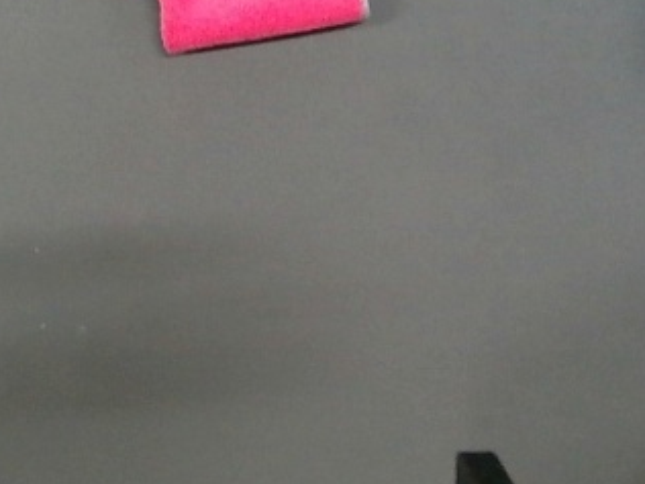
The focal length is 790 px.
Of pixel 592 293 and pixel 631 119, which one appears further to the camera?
pixel 592 293

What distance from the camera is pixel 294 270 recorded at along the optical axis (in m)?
0.508

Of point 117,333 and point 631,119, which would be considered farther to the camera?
point 117,333

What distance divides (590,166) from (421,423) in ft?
0.655

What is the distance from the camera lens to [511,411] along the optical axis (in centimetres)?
53.9

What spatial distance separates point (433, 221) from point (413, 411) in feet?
0.431

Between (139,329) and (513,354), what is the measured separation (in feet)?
0.801

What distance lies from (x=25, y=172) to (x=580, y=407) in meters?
0.391

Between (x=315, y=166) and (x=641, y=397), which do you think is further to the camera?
(x=641, y=397)

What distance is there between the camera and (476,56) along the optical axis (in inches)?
18.55

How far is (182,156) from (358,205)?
0.372 feet

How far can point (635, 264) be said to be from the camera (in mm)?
511

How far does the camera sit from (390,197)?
1.624ft

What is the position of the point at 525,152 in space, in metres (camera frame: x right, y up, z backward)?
(0.123, 0.055, -0.488)

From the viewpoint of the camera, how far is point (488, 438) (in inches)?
21.43

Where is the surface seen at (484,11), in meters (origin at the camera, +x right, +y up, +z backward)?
(0.094, 0.135, -0.464)

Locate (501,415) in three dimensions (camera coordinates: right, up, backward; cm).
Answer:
(11.7, -11.4, -53.9)

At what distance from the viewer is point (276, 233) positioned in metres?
0.500

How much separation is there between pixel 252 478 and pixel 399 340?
5.62 inches

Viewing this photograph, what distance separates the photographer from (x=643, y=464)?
0.551m

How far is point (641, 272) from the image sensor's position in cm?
51.2
